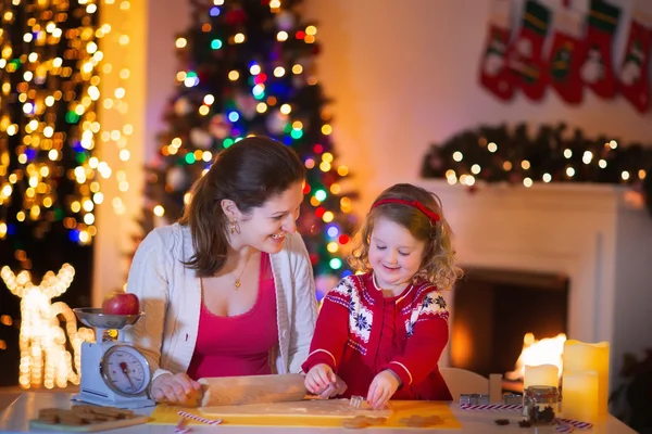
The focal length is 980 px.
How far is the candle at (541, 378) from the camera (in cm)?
222.4
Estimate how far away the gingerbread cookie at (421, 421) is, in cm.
213.7
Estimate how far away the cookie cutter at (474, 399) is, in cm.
235.7
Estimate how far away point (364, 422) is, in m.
2.098
